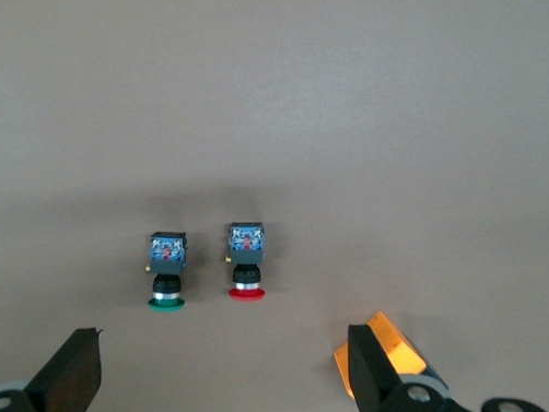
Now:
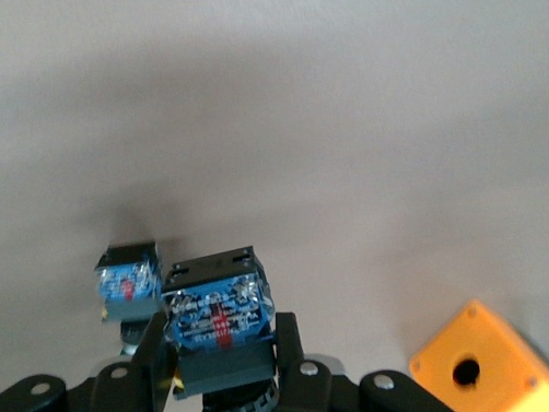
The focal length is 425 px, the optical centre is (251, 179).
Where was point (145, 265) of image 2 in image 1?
[180, 241]
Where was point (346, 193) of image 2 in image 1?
[305, 222]
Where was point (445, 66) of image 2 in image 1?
[367, 157]
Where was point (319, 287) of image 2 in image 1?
[281, 283]
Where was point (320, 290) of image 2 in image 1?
[282, 284]
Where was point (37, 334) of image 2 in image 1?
[96, 283]
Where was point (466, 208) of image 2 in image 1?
[377, 244]
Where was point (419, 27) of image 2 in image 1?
[354, 134]
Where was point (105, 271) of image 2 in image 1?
[156, 239]
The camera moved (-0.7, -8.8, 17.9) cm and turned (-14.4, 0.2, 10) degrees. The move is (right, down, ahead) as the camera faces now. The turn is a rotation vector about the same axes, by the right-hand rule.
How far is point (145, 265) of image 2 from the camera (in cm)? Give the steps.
Same point in image 1: (180, 241)
Lens distortion: small
Without the rotation = (180, 241) rotated by (14.4, -0.2, -10) degrees = (182, 146)
Disparity in y = 146 − 265 = -119 px
Pixels from centre = 146 − 179 = -33 px
Depth = (focal length × move down − pixels from centre × move ahead) ÷ disparity = (425 × (-8.8) − (-33) × 17.9) ÷ (-119) = (-3740 − (-590.7)) ÷ (-119) = -3149.3 ÷ (-119) = 26.5 cm
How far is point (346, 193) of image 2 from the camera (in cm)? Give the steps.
Same point in image 1: (305, 222)
Lens distortion: small
Without the rotation = (305, 222) rotated by (14.4, -0.2, -10) degrees = (301, 105)
Disparity in y = 105 − 193 = -88 px
Pixels from centre = 105 − 179 = -74 px
Depth = (focal length × move down − pixels from centre × move ahead) ÷ disparity = (425 × (-8.8) − (-74) × 17.9) ÷ (-88) = (-3740 − (-1324.6)) ÷ (-88) = -2415.4 ÷ (-88) = 27.4 cm
